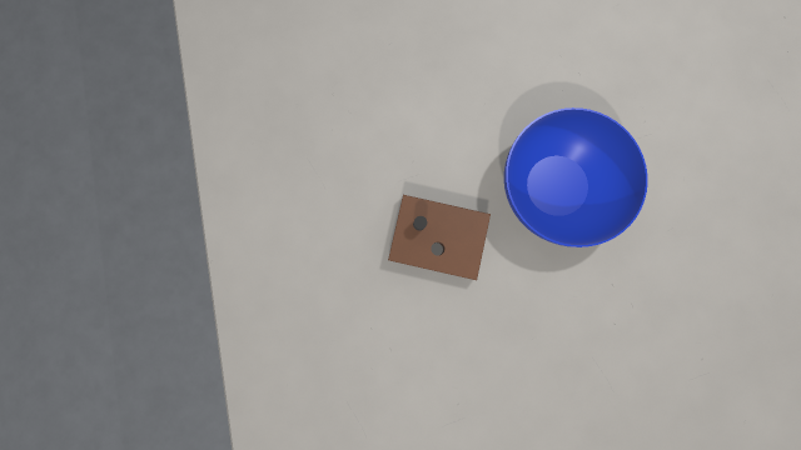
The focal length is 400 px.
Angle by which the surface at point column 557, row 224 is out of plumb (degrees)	56°
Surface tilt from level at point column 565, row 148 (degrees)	32°
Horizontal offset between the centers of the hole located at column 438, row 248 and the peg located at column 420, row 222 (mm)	21 mm
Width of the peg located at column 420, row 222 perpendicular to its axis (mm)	9 mm
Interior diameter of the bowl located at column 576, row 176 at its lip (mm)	88 mm
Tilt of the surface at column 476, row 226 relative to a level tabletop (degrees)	0°
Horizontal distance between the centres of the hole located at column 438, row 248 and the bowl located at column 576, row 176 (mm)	98 mm
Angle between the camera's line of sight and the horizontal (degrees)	85°
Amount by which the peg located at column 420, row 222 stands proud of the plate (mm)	13 mm
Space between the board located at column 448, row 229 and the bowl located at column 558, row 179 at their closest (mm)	14 mm
